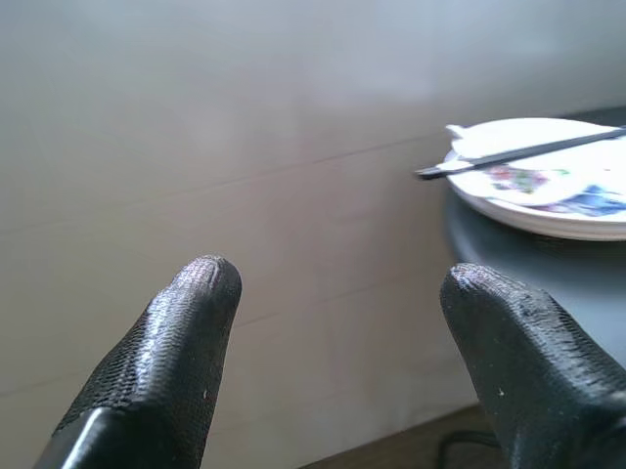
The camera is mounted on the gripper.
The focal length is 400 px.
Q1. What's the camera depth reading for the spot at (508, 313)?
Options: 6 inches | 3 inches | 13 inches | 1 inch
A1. 3 inches

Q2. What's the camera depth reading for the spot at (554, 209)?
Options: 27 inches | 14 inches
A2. 14 inches

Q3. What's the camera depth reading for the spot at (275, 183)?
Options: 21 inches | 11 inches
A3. 21 inches

